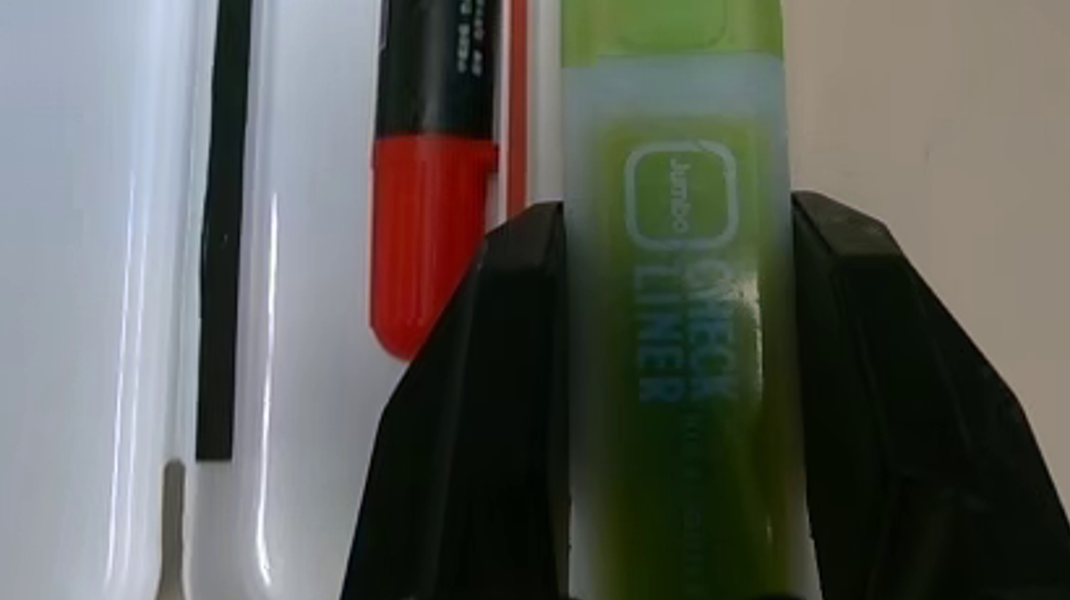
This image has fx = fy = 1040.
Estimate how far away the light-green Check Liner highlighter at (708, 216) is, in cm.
10.8
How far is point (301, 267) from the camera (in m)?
0.16
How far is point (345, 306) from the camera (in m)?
0.16
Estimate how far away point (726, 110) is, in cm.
10.6
